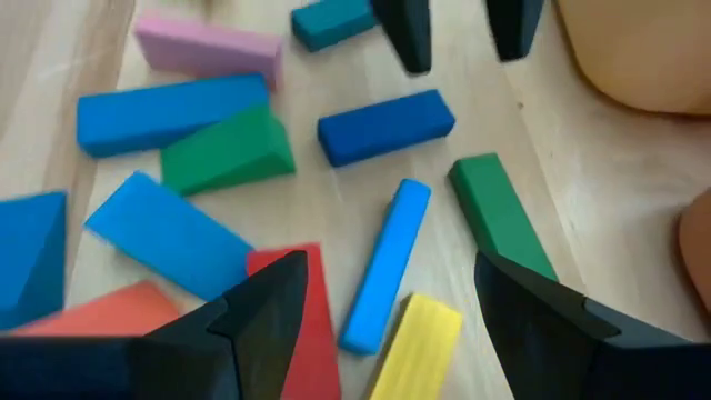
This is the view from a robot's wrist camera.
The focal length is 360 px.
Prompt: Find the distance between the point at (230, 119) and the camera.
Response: 17.3 cm

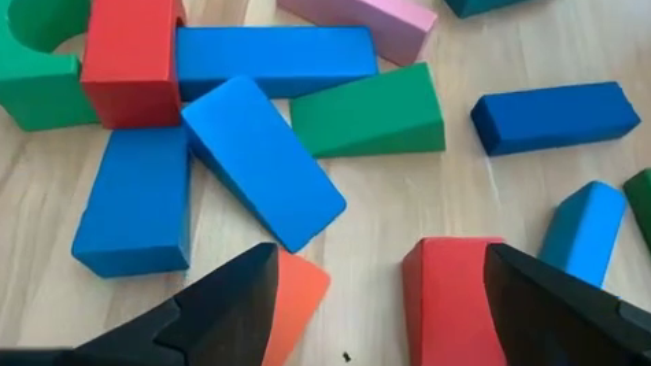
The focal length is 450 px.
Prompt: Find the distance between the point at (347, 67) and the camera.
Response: 18.6 cm

